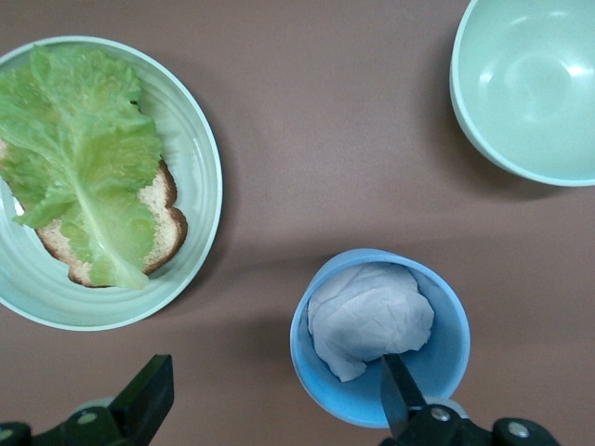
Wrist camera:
Prompt: Which side of the green plate at (201, 158) do I nudge, left or right, so it ends up closer to the middle of the image?
Response: Left.

Prompt: If you push the green plate at (201, 158) toward the centre of the photo, on which side of it are you, right or left?
Response: Left.

